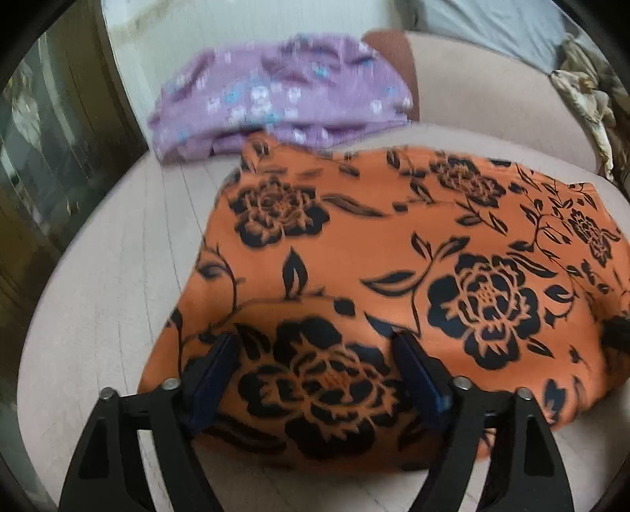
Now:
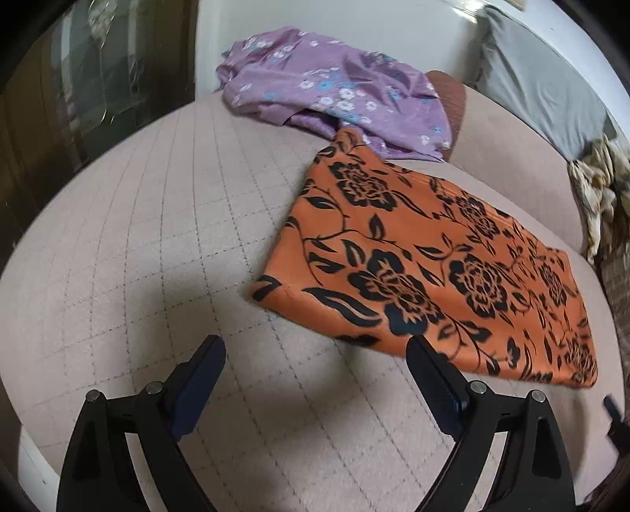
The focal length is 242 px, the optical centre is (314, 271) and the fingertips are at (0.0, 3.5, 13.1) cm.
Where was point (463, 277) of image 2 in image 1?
[457, 303]
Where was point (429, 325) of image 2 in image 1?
[377, 434]
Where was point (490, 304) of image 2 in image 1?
[510, 333]
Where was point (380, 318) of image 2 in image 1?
[283, 443]
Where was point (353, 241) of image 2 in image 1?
[247, 323]
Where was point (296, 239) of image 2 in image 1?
[172, 346]
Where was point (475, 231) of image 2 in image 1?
[468, 206]
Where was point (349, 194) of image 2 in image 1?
[253, 235]
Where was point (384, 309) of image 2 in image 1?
[286, 430]
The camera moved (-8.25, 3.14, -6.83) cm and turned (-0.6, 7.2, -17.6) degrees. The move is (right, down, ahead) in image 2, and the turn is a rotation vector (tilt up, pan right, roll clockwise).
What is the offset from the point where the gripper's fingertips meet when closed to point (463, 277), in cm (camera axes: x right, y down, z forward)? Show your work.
Same point in image 1: (457, 303)
Lens distortion: too large to triangulate
Depth ≈ 19.1 cm
Right of the camera ≈ 13.7 cm
Down from the camera ≈ 0.5 cm
Offset = (right, down, depth) − fingertips = (13.7, 0.5, 19.1) − (0.0, 3.5, 13.1) = (13.7, -3.0, 6.0) cm
Would the fingertips close on that exact spot? no
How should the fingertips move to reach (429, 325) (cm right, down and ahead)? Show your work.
Same point in image 1: (377, 434)
Lens distortion: too large to triangulate
Depth ≈ 14.6 cm
Right of the camera ≈ 7.7 cm
Down from the camera ≈ 3.6 cm
Offset = (right, down, depth) − fingertips = (7.7, 3.6, 14.6) − (0.0, 3.5, 13.1) = (7.7, 0.1, 1.5) cm
Would the fingertips close on that exact spot? no
